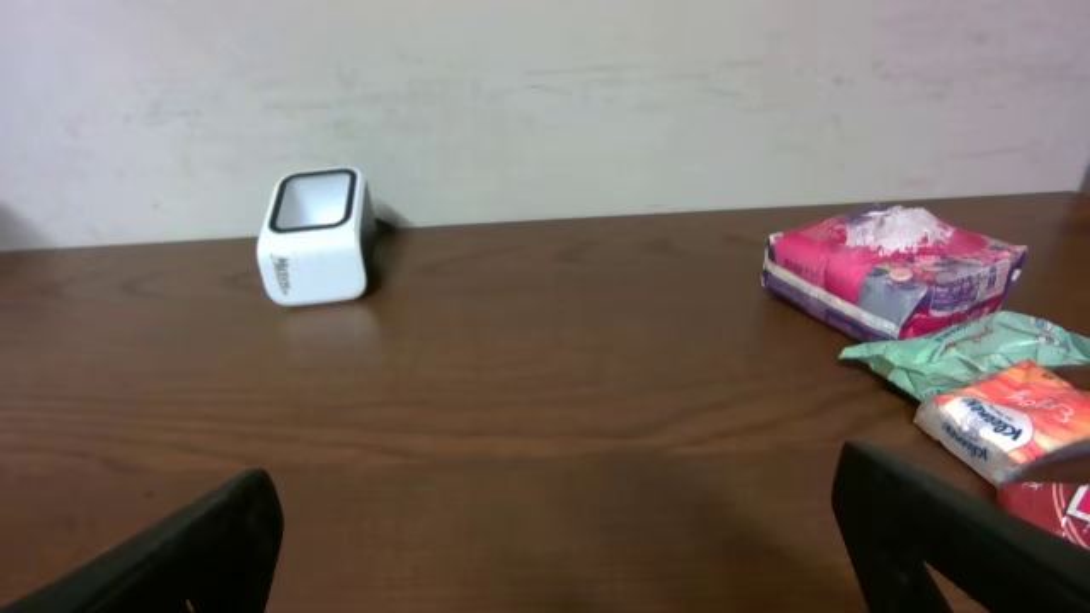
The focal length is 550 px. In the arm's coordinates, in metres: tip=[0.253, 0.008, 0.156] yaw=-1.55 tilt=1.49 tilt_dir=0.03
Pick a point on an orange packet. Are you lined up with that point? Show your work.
Orange packet: pixel (1012, 419)
Going straight down, the gripper lands: below the picture
Gap right in the picture ≈ 0.233 m
Gap up in the picture ≈ 0.152 m
Picture right, in the arm's axes = (cos(yaw), sin(yaw)) = (cos(-1.55), sin(-1.55)) = (0.021, -1.000)
Picture up, in the arm's axes = (-sin(yaw), cos(yaw)) = (1.000, 0.021)
Move = gap right * picture right + gap up * picture up = 0.233 * (0.021, -1.000) + 0.152 * (1.000, 0.021) = (0.157, -0.230) m
New position = tip + move = (0.253, 0.008) + (0.157, -0.230) = (0.410, -0.222) m
Distance to move = sqrt(0.157^2 + (-0.230)^2) = 0.278 m
Lined up (within 0.02 m)? 0.278 >= 0.02, so no
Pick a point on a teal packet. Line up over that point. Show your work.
Teal packet: pixel (937, 363)
Going straight down, the gripper lands: below the picture
Gap right in the picture ≈ 0.224 m
Gap up in the picture ≈ 0.199 m
Picture right, in the arm's axes = (cos(yaw), sin(yaw)) = (cos(-1.55), sin(-1.55)) = (0.021, -1.000)
Picture up, in the arm's axes = (-sin(yaw), cos(yaw)) = (1.000, 0.021)
Move = gap right * picture right + gap up * picture up = 0.224 * (0.021, -1.000) + 0.199 * (1.000, 0.021) = (0.204, -0.220) m
New position = tip + move = (0.253, 0.008) + (0.204, -0.220) = (0.457, -0.212) m
Distance to move = sqrt(0.204^2 + (-0.220)^2) = 0.300 m
Lined up already (within 0.02 m)? 0.300 >= 0.02, so no
